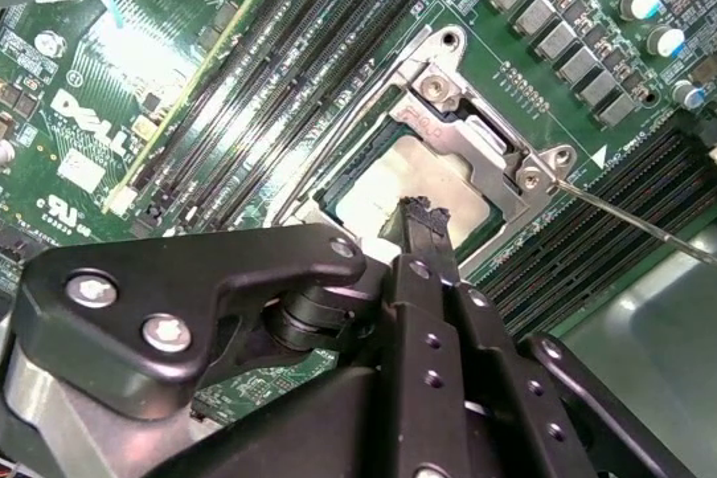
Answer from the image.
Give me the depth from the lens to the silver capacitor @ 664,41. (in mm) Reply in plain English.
The estimated depth of the silver capacitor @ 664,41 from the camera is 155 millimeters.

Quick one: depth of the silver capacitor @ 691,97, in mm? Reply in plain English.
The depth of the silver capacitor @ 691,97 is 162 millimeters.

